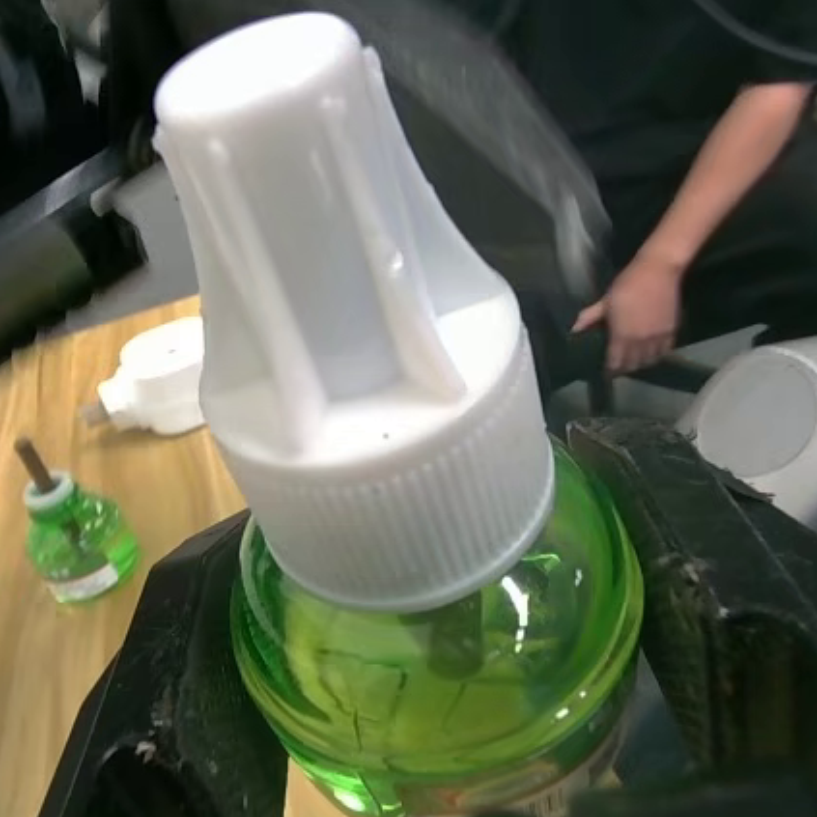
From where the camera stands, is the white ribbed cap at (x=337, y=313) or the mosquito repellent heater at (x=157, y=385) closer?
=> Should be the white ribbed cap.
What's the span of the white ribbed cap at (x=337, y=313) along its longest direction? (Unit: centimeters)
=> Probably 5cm.
Work out how far the seated person at (x=752, y=199) is from the camera's viewpoint. (Unit: centimeters)
=> I'd estimate 89cm.
